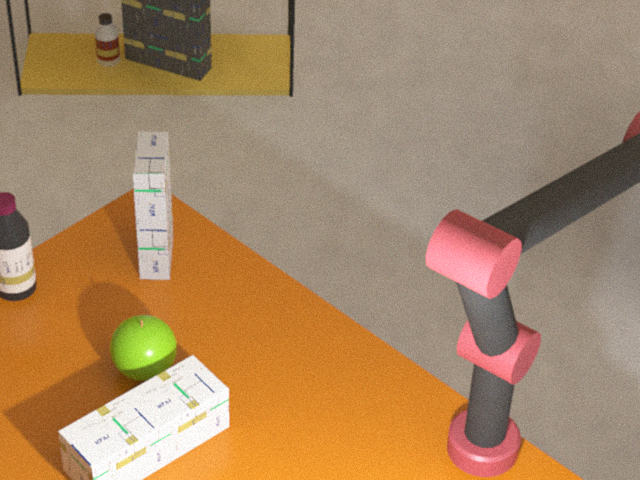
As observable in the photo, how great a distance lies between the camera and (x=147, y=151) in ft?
6.290

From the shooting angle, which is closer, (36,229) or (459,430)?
(459,430)

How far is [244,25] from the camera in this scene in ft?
11.609

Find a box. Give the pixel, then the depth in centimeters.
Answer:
(153, 204), 191.8 centimeters

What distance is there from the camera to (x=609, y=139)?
128.40 inches

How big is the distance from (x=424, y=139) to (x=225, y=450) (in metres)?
1.557

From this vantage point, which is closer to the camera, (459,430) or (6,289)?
(459,430)

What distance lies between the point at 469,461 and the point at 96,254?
0.601 metres

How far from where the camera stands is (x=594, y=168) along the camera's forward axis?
164.4 cm

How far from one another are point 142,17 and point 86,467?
1767mm

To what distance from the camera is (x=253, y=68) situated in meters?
3.386

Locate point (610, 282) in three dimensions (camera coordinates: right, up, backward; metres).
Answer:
(0.564, -0.082, -2.931)

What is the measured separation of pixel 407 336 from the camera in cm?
280.7

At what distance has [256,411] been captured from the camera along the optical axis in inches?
72.54

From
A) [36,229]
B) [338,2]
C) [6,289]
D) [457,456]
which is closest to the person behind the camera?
[457,456]

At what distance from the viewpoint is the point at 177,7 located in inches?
127.44

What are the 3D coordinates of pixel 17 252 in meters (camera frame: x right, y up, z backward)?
(-0.384, -0.016, -1.916)

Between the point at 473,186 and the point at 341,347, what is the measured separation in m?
1.265
